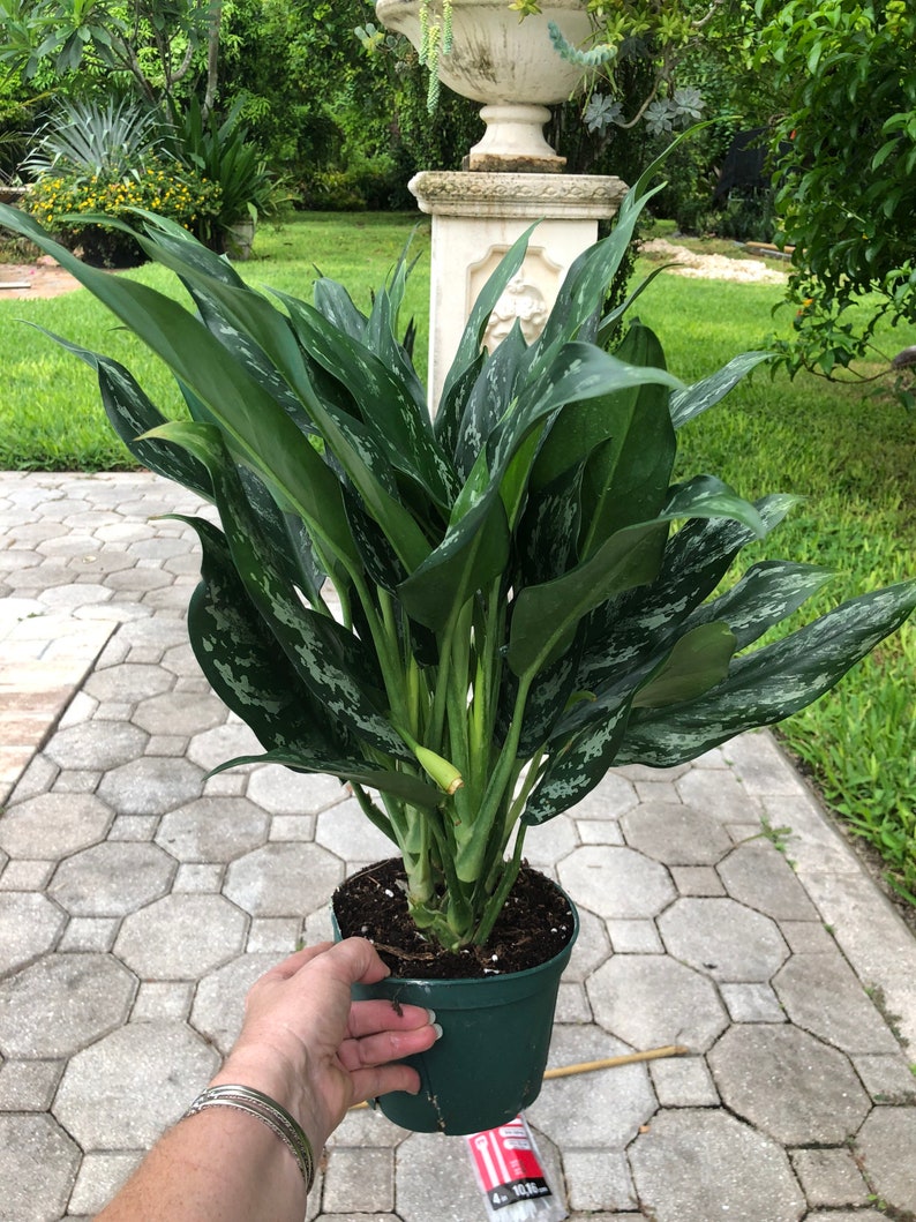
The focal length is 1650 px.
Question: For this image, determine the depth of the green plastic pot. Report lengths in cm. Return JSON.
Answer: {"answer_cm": 110.3}

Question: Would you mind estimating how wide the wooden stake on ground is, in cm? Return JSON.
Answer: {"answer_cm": 0.9}

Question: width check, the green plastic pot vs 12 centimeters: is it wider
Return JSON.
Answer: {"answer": true}

